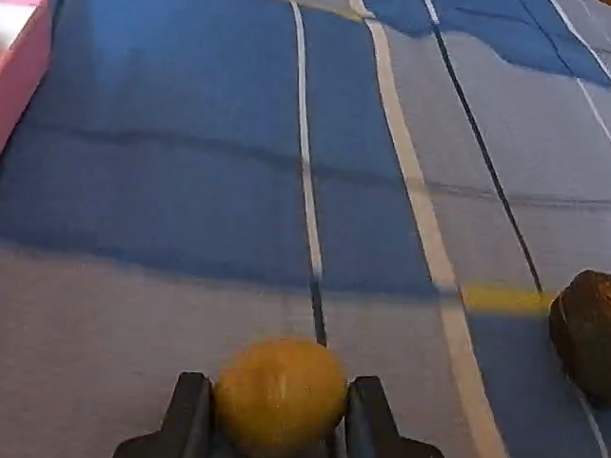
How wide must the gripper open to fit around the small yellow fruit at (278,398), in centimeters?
2.7 cm.
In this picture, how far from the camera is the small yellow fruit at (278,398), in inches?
4.3 in.
